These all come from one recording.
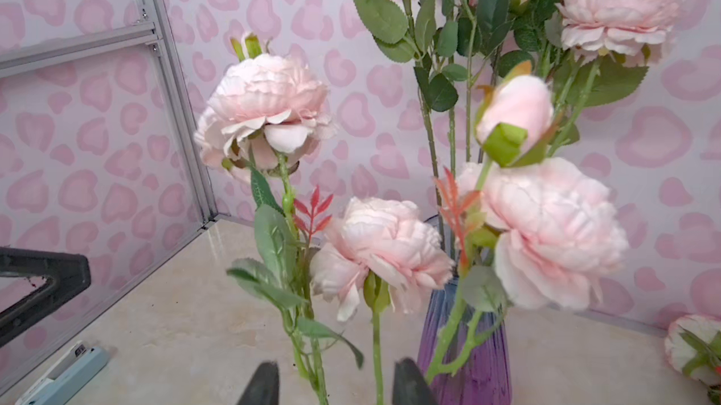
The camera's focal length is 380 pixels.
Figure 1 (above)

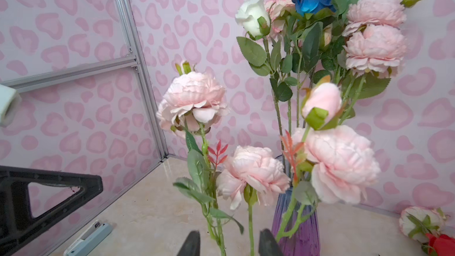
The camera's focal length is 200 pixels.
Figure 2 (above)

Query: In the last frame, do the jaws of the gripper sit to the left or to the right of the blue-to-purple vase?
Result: left
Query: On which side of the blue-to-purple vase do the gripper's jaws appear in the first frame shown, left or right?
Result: left
